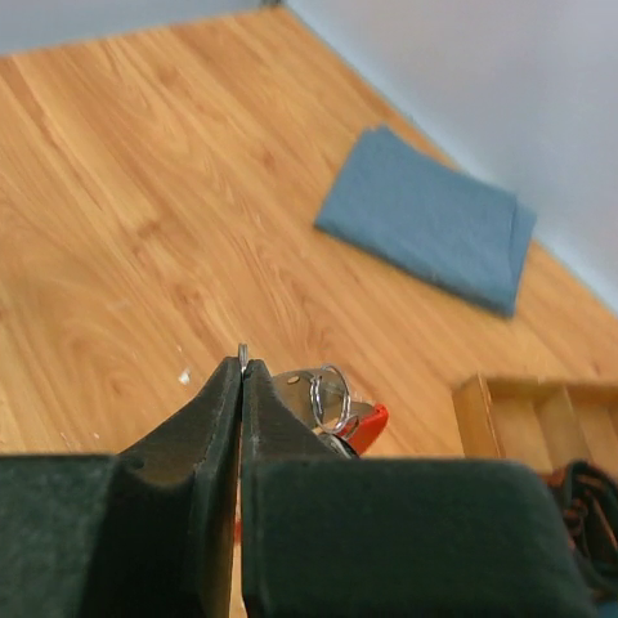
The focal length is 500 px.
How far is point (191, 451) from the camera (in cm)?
8.0
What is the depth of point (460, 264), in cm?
54.9
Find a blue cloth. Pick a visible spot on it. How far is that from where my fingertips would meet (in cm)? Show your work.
Where the fingertips would meet: at (243, 371), depth ≈ 14.9 cm
Blue cloth: at (444, 225), depth ≈ 58.6 cm
Ahead = object depth − fingertip depth = 58.6 − 14.9 = 43.7 cm
Right of the fingertips ≈ 21.7 cm
Down from the fingertips ≈ -11.3 cm
Straight-line distance = √(ahead² + right² + down²) = √(43.7² + 21.7² + (-11.3)²) = 50.1 cm
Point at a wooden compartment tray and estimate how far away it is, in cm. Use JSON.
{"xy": [540, 424], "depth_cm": 48.2}
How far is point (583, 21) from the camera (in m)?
0.524
